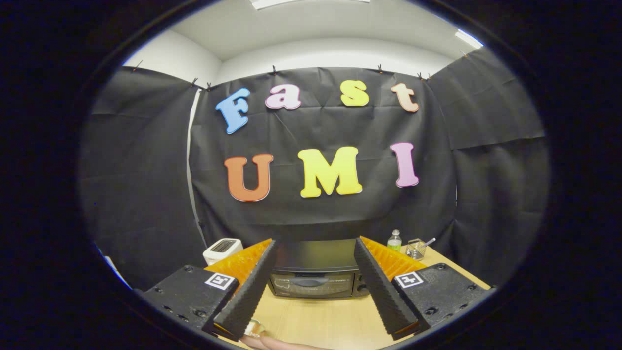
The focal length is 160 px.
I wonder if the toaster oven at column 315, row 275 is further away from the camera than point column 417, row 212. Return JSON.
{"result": false}
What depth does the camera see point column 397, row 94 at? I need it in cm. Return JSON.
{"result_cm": 91.7}
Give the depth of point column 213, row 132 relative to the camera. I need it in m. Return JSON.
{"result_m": 1.016}
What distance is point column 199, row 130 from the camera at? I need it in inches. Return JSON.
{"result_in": 39.1}
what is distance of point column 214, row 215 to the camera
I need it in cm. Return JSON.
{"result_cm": 90.6}
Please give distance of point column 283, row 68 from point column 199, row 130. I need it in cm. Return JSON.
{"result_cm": 90.2}
